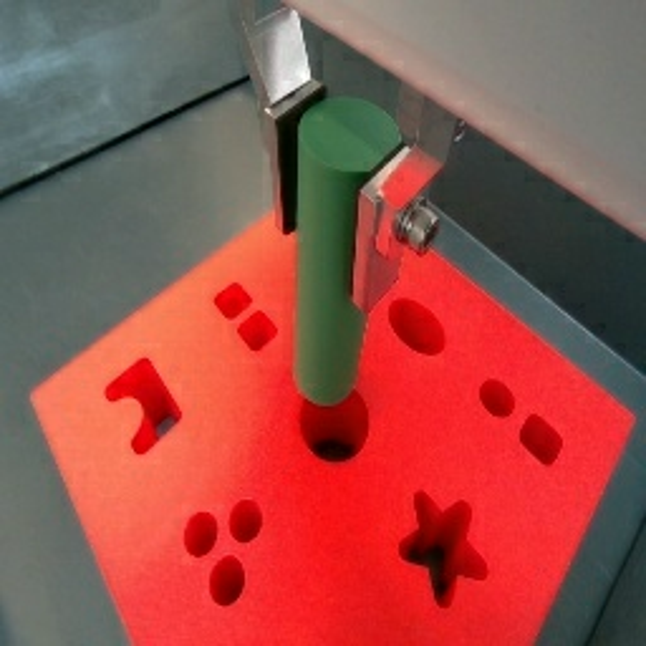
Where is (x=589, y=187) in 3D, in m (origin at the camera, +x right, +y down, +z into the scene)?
(0.044, -0.016, 0.063)

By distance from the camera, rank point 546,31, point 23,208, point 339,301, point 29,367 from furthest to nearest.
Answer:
point 23,208
point 29,367
point 339,301
point 546,31

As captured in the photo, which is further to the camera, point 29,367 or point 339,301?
point 29,367

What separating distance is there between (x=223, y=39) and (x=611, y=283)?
444 millimetres

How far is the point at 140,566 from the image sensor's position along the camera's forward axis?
168 mm

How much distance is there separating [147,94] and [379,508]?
1.363 feet

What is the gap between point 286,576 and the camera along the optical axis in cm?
16.7

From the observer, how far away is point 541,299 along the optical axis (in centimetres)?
30.9

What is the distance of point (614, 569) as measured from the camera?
213 millimetres

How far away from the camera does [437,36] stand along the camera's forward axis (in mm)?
71

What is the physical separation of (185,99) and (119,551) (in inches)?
15.37

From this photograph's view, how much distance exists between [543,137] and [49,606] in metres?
0.265

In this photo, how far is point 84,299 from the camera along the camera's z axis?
1.023 feet

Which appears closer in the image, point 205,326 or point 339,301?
point 339,301

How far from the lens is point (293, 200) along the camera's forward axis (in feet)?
0.473

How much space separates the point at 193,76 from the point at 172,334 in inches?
12.51

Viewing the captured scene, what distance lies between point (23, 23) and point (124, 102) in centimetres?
9.8

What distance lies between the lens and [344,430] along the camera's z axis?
0.763ft

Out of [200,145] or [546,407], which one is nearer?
[546,407]

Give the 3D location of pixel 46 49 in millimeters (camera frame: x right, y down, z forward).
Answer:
(-269, -206, 391)

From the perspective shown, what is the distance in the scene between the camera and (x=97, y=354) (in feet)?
0.733

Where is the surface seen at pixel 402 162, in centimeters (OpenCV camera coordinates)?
(2.5, -3.4, 11.2)

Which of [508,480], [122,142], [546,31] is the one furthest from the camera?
[122,142]
